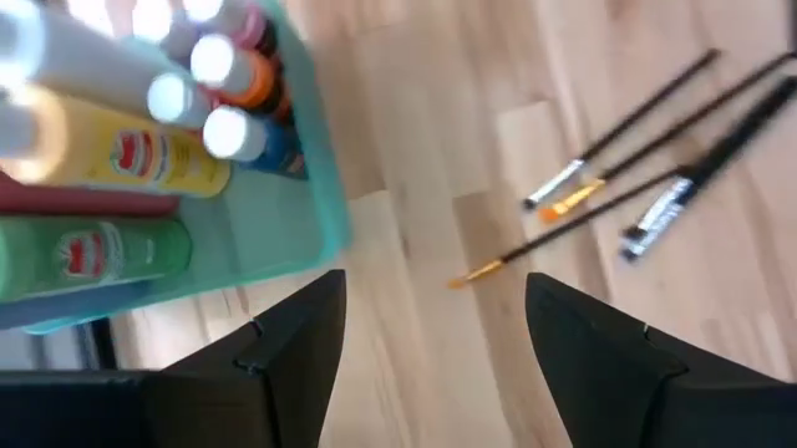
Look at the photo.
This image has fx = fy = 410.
<question>Trimming a strip off just one side edge, which side, left or right, would you crop to cut out the white cap seen at (x=233, y=132) but keep the pink bottle seen at (x=23, y=199)?</question>
<answer>right</answer>
<question>To increase the gap between the white cap seen at (x=233, y=132) and the yellow bottle seen at (x=72, y=143) by moving only the white cap seen at (x=233, y=132), do I sweep it right or left in the image?</question>
<answer>right</answer>
<question>If air were blown at the pink bottle seen at (x=23, y=199) from the outside inward toward the photo's middle, which way would the pink bottle seen at (x=23, y=199) be pushed, left or right?</question>
<answer>right</answer>
<question>Is the pixel column number of the yellow bottle seen at (x=72, y=143) higher than that of the image's centre column?</question>
<answer>no</answer>
